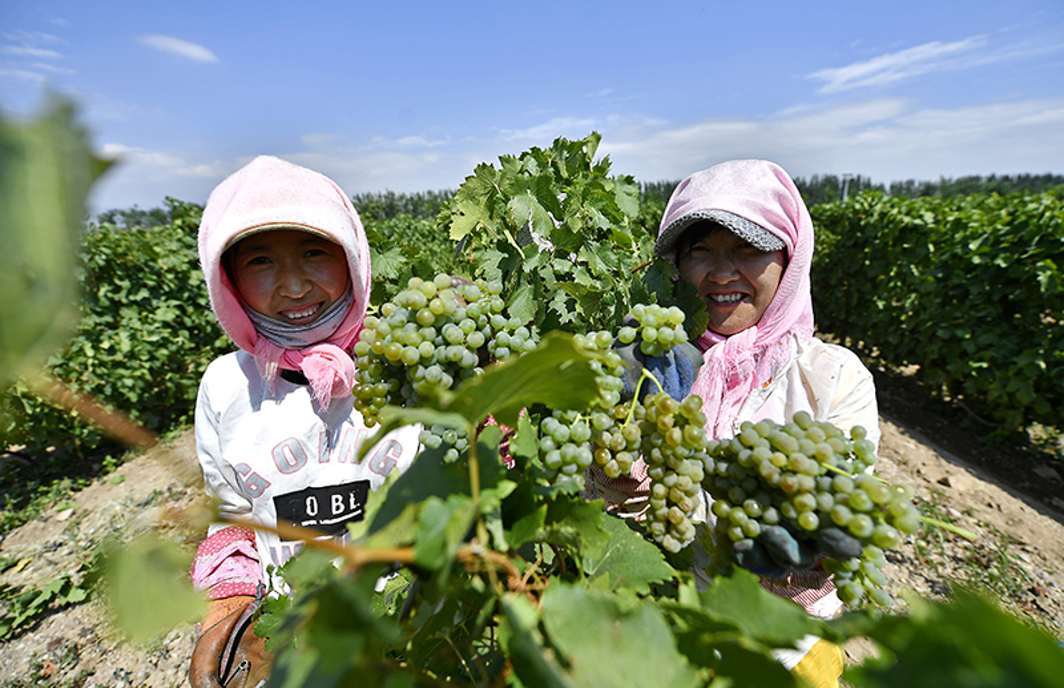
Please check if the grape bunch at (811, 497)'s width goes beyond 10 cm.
Yes

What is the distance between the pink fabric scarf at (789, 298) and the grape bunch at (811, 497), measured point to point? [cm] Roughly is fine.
~47 cm

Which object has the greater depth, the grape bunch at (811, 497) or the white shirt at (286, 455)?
The white shirt

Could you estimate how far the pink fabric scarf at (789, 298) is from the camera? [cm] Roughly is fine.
~94 cm

